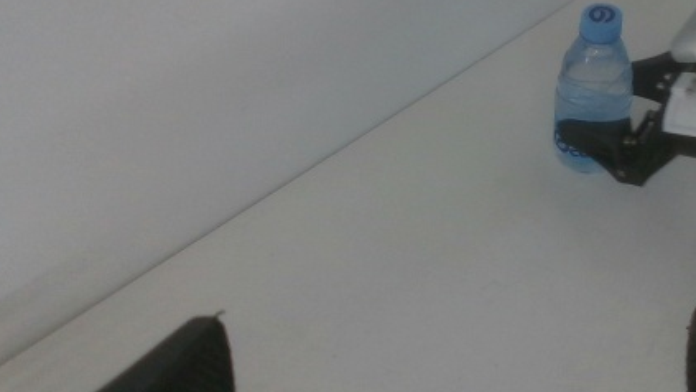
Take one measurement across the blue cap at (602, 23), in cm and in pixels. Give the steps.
Physical size ≈ 3.1 cm
Opposite edges: (580, 23), (621, 23)
Size in the image = 621 − 580 = 41 px
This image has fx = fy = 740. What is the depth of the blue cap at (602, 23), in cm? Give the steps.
Distance from the camera = focal length × physical size / size in the image = 740 × 3.1 / 41 = 56.0 cm
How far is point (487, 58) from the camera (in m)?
0.81
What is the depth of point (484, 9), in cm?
76.7
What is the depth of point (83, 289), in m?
0.64
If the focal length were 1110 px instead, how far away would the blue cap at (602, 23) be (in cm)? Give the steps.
Distance from the camera = focal length × physical size / size in the image = 1110 × 3.1 / 41 = 83.9 cm
